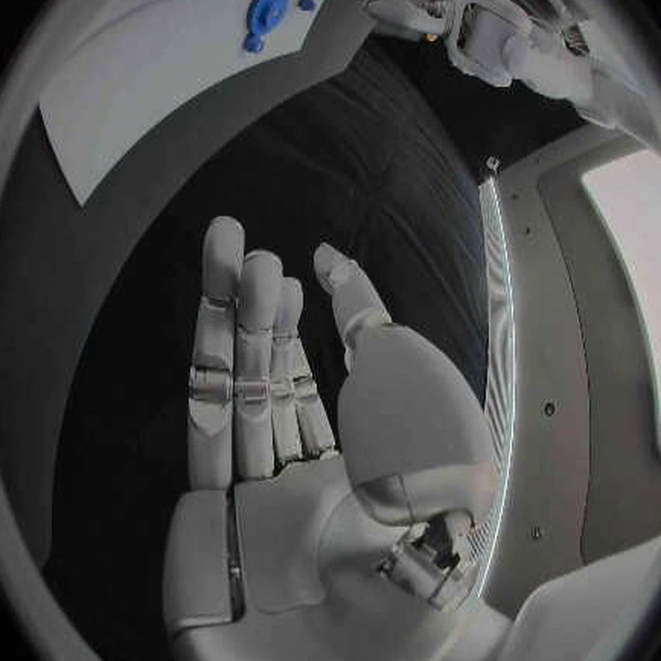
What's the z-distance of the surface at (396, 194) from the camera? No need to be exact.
About 912 mm.

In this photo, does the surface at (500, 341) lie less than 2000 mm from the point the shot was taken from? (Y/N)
Y.

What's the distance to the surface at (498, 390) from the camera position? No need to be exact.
About 1026 mm.

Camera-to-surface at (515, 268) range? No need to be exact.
About 1269 mm.

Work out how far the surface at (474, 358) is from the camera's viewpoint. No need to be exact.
About 1032 mm.

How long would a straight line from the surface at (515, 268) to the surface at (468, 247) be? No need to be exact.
About 555 mm.

